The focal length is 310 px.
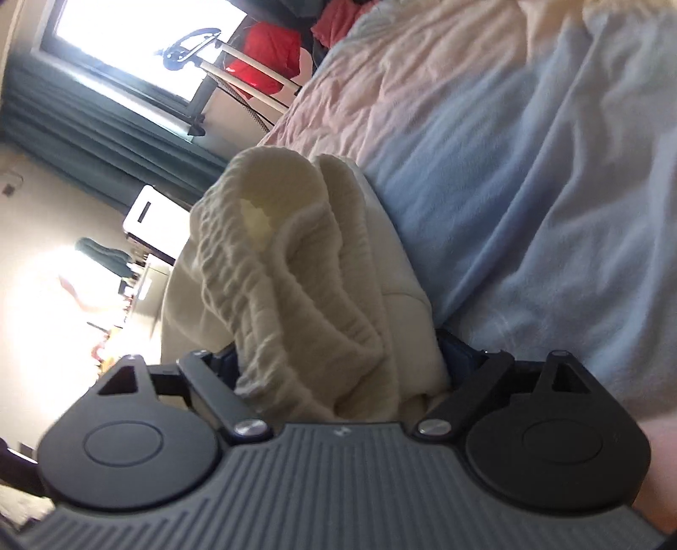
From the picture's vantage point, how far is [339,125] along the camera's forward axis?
35.8cm

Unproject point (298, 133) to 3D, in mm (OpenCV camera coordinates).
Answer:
(-70, -199, 453)

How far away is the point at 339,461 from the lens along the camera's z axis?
1.89 inches

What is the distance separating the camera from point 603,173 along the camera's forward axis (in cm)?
9.9

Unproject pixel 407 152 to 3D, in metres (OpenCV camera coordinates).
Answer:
(0.047, -0.084, 0.225)

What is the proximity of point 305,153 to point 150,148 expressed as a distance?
5.317 feet

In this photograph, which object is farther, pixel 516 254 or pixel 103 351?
pixel 103 351

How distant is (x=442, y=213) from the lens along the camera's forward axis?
17.4 centimetres

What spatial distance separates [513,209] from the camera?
0.435 feet

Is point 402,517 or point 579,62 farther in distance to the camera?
point 579,62

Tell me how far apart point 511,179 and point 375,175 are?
12.4 cm

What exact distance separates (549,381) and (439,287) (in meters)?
0.091

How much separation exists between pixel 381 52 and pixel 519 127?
28.0 cm

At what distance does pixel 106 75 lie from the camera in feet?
3.988

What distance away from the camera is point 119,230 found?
1693 millimetres

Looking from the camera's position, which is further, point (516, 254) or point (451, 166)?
point (451, 166)

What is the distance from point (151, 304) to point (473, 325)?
1487 millimetres

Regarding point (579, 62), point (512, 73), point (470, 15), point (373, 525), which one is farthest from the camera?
point (470, 15)

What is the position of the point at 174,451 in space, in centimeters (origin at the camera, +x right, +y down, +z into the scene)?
(-3.2, 3.5, 4.5)

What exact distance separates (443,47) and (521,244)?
23.3 cm

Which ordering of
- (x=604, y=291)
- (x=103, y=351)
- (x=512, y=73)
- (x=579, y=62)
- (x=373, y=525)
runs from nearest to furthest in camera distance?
(x=373, y=525) < (x=604, y=291) < (x=579, y=62) < (x=512, y=73) < (x=103, y=351)

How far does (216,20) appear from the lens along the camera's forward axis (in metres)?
1.163

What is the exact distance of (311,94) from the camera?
465 millimetres
